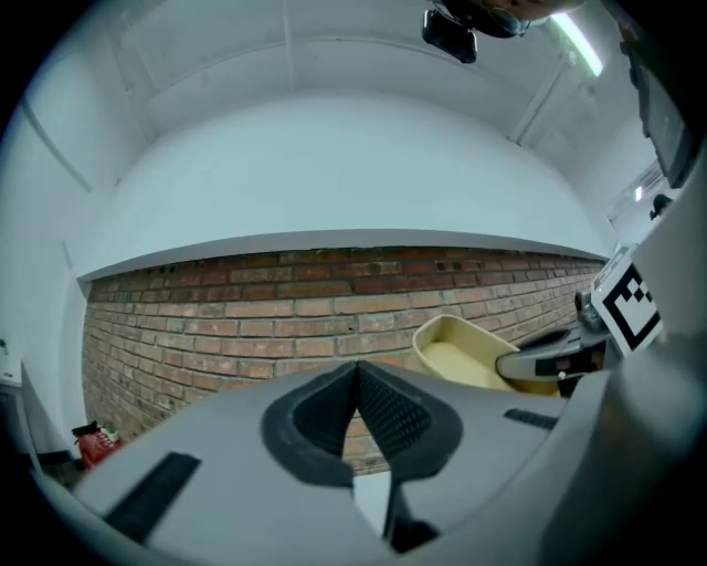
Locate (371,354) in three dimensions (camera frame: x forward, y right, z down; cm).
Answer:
(43.9, 5.0, 20.2)

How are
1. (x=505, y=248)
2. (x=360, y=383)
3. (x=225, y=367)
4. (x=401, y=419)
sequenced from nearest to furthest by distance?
(x=401, y=419)
(x=360, y=383)
(x=225, y=367)
(x=505, y=248)

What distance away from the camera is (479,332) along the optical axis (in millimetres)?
172

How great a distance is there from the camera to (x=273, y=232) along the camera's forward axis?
391 mm

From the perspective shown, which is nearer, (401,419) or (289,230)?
(401,419)

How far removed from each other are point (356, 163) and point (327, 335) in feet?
1.876

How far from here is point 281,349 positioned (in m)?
0.426

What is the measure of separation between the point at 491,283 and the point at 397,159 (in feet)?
1.960

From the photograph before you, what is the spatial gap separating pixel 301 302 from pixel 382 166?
53.2 centimetres

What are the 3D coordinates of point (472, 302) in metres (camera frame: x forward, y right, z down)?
(0.512, 0.416, 0.072)

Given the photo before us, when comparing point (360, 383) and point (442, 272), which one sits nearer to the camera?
point (360, 383)

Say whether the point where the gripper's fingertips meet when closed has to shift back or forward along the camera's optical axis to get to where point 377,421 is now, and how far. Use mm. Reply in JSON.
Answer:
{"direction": "back", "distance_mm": 28}

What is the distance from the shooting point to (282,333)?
442 mm

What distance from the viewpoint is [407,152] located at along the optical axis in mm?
561

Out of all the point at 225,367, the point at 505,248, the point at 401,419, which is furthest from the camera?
the point at 505,248

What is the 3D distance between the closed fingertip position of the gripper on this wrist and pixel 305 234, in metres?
0.375

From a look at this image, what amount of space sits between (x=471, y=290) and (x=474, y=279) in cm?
5.2

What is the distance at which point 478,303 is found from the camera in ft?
1.680

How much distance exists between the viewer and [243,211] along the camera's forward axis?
0.410 meters

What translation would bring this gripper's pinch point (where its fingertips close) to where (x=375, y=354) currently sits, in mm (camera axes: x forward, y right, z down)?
(330, 51, 148)

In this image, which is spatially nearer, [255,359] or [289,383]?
[289,383]

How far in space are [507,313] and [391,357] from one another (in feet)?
1.653

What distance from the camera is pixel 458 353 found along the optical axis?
0.187 m

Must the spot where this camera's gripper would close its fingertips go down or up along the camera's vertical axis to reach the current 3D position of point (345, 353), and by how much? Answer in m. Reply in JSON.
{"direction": "down", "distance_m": 0.143}

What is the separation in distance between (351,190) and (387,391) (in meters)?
0.500

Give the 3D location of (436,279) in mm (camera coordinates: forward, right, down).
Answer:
(532, 283, -9)

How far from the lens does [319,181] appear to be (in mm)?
462
